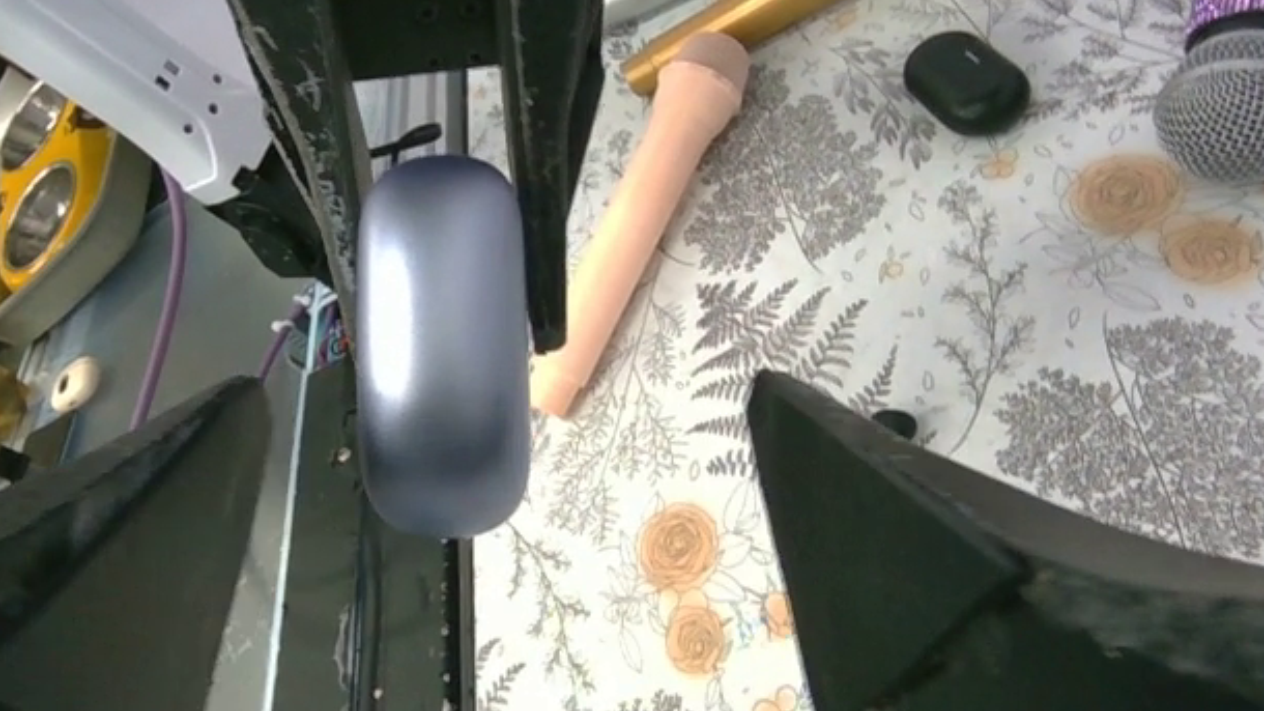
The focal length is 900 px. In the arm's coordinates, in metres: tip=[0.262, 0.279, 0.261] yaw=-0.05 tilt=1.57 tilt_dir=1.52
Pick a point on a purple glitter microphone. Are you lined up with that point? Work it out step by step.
Purple glitter microphone: at (1244, 102)
Where the gripper would land if lowered straight down: (507, 389)
Offset right in the picture ~ 0.168 m
Offset up in the picture ~ 0.164 m
Picture right, in the arm's axes = (cos(yaw), sin(yaw)) = (cos(-0.05), sin(-0.05)) = (0.999, -0.050)
Picture up, in the arm's axes = (-sin(yaw), cos(yaw)) = (0.050, 0.999)
Move = offset right * picture right + offset up * picture up = 0.168 * (0.999, -0.050) + 0.164 * (0.050, 0.999) = (0.176, 0.155) m
New position = tip + move = (0.262, 0.279) + (0.176, 0.155) = (0.438, 0.434) m
Distance to move = sqrt(0.176**2 + 0.155**2) = 0.235 m
Lined up (within 0.02 m)? 0.235 >= 0.02, so no
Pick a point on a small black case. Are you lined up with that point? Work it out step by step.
Small black case: at (964, 81)
Where the gripper would land if lowered straight down: (507, 389)
Offset right in the picture ~ 0.096 m
Offset up in the picture ~ 0.250 m
Picture right, in the arm's axes = (cos(yaw), sin(yaw)) = (cos(-0.05), sin(-0.05)) = (0.999, -0.050)
Picture up, in the arm's axes = (-sin(yaw), cos(yaw)) = (0.050, 0.999)
Move = offset right * picture right + offset up * picture up = 0.096 * (0.999, -0.050) + 0.250 * (0.050, 0.999) = (0.108, 0.245) m
New position = tip + move = (0.262, 0.279) + (0.108, 0.245) = (0.370, 0.524) m
Distance to move = sqrt(0.108**2 + 0.245**2) = 0.268 m
Lined up (within 0.02 m)? 0.268 >= 0.02, so no
